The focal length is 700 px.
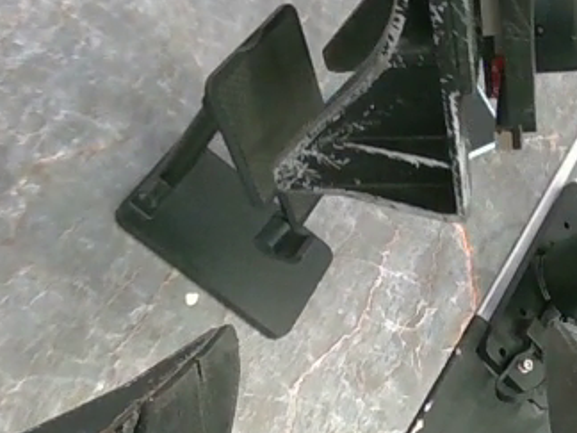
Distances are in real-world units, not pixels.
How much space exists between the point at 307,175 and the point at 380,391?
0.199m

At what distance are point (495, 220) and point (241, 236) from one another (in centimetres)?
21.2

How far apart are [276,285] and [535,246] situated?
22.3cm

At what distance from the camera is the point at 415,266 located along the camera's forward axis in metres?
0.467

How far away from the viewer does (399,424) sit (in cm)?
41.5

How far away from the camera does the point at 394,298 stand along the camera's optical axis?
0.449 metres

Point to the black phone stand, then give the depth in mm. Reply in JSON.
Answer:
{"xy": [260, 93], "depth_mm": 302}

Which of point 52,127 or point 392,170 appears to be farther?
point 52,127

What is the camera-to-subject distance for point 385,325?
1.435 feet

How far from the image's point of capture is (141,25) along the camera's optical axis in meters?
0.441

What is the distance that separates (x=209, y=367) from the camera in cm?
12.9

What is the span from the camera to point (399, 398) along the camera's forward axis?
42.2cm

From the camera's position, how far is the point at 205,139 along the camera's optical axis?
364mm

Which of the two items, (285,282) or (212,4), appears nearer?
(285,282)

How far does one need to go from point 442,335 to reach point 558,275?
0.101 metres

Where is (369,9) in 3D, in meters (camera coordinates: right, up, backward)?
(0.037, 0.093, -0.318)

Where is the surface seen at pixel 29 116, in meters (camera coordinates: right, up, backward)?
(-0.132, 0.051, -0.389)

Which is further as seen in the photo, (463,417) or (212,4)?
(212,4)
